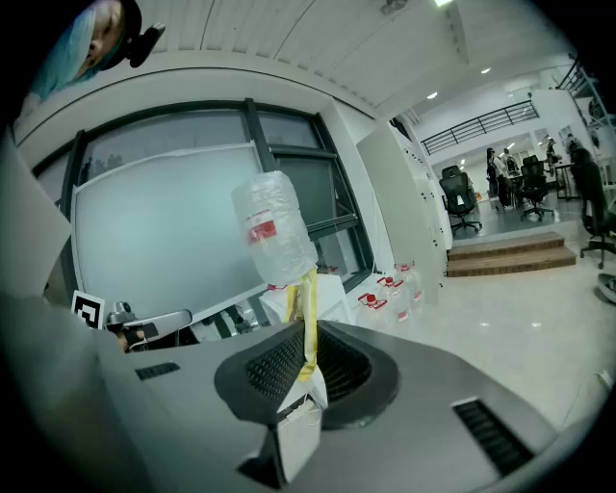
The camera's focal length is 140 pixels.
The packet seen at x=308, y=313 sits 10 cm from the camera.
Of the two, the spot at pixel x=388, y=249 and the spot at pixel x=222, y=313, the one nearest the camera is the spot at pixel x=222, y=313.
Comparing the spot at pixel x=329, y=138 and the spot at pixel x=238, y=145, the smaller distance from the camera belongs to the spot at pixel x=238, y=145.
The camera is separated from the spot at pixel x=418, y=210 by 119 cm.
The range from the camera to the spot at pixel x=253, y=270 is 111 cm.
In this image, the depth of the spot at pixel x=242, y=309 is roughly 106 cm.
